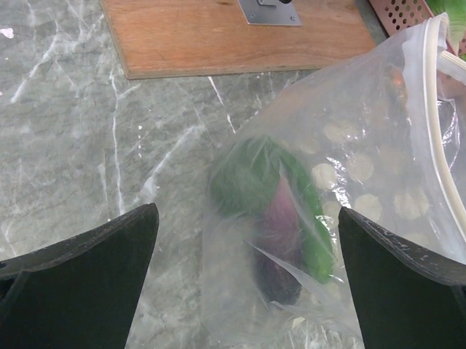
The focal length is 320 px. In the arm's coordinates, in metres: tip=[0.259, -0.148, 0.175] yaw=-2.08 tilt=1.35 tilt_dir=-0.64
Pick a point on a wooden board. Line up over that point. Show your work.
Wooden board: pixel (180, 38)
Spot straight below the gripper: (163, 262)
Error right in the image ≈ -0.020 m (measured in the arm's xy plane; from this camera angle, the point appears right of the landing spot)
Error up in the image ≈ 0.242 m
Image right, in the arm's axes = (cos(yaw), sin(yaw)) = (cos(-2.08), sin(-2.08)) = (-0.487, -0.873)
Image up, in the arm's axes = (-sin(yaw), cos(yaw)) = (0.873, -0.487)
Move = error right × image right + error up × image up = -0.020 × (-0.487, -0.873) + 0.242 × (0.873, -0.487) = (0.221, -0.100) m
Goal = tip + move = (0.259, -0.148) + (0.221, -0.100) = (0.480, -0.248) m
Length of the move = √(0.221² + (-0.100)²) = 0.243 m
Lined up to begin with (within 0.02 m)? 0.243 ≥ 0.02, so no
